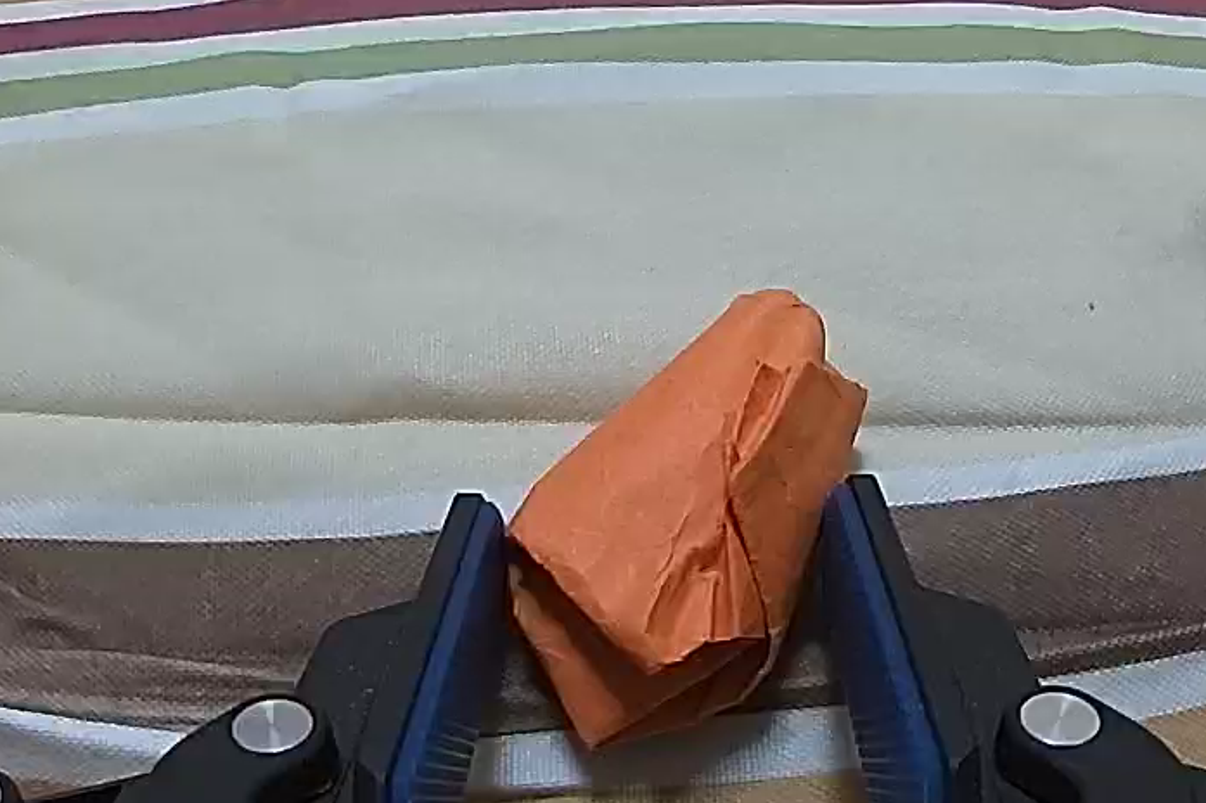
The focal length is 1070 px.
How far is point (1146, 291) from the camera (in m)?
0.17
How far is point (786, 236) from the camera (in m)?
0.17
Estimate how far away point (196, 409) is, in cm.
14.2
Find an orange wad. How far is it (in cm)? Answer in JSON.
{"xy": [684, 518], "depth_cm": 11.2}
